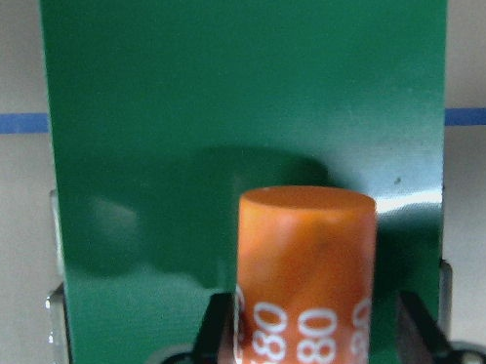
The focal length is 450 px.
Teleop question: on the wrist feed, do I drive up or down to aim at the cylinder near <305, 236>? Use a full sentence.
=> In the camera picture, the vertical way to aim at the cylinder near <305, 236> is up.
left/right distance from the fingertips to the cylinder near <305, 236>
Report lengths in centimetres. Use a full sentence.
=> I need to move sideways to line up with the cylinder near <305, 236>, and the move is 0.6 cm left.
